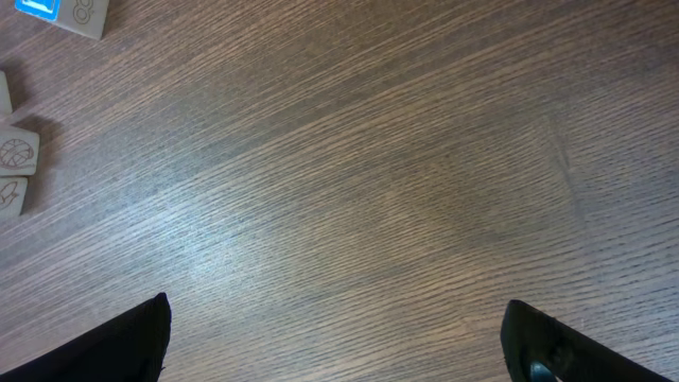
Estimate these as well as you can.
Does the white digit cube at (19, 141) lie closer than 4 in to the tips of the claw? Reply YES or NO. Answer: NO
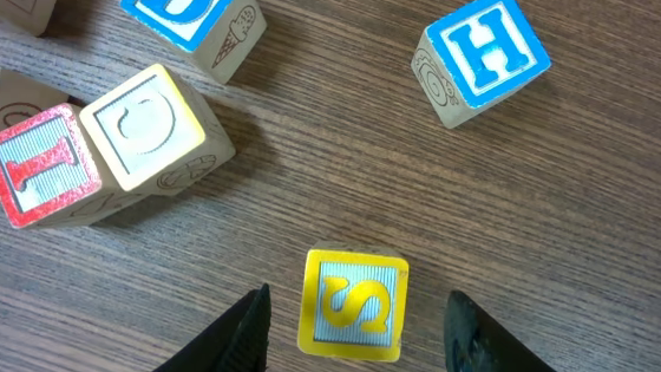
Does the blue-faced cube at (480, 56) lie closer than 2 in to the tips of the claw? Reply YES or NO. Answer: NO
